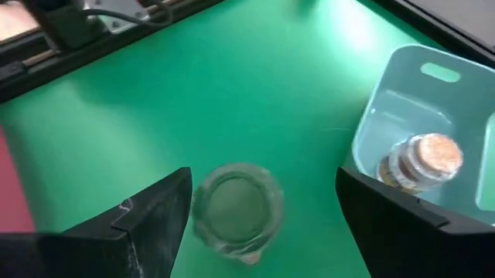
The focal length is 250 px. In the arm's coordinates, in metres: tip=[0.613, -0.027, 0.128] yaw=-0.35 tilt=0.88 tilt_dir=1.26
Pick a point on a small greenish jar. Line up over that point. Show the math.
Small greenish jar: pixel (235, 208)
Spot straight below the gripper: (269, 191)
Gap right in the picture: about -0.017 m
Gap up in the picture: about -0.007 m
Picture right, in the arm's axes = (cos(yaw), sin(yaw)) = (cos(-0.35), sin(-0.35)) = (0.939, -0.343)
Picture up, in the arm's axes = (-sin(yaw), cos(yaw)) = (0.343, 0.939)
Move = gap right * picture right + gap up * picture up = -0.017 * (0.939, -0.343) + (-0.007) * (0.343, 0.939) = (-0.018, -0.001) m
Goal = tip + move = (0.613, -0.027) + (-0.018, -0.001) = (0.595, -0.028) m
Length of the move = sqrt((-0.018)^2 + (-0.001)^2) = 0.018 m
Lined up to begin with (within 0.02 m)? 0.018 < 0.02, so yes
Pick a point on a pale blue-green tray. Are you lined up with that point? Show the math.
Pale blue-green tray: pixel (402, 108)
Spot straight below the gripper: (269, 191)
Gap right in the picture: about 0.153 m
Gap up in the picture: about 0.124 m
Picture right, in the arm's axes = (cos(yaw), sin(yaw)) = (cos(-0.35), sin(-0.35)) = (0.939, -0.343)
Picture up, in the arm's axes = (-sin(yaw), cos(yaw)) = (0.343, 0.939)
Move = gap right * picture right + gap up * picture up = 0.153 * (0.939, -0.343) + 0.124 * (0.343, 0.939) = (0.186, 0.064) m
Goal = tip + move = (0.613, -0.027) + (0.186, 0.064) = (0.799, 0.037) m
Length of the move = sqrt(0.186^2 + 0.064^2) = 0.197 m
Lined up (within 0.02 m)? 0.197 >= 0.02, so no
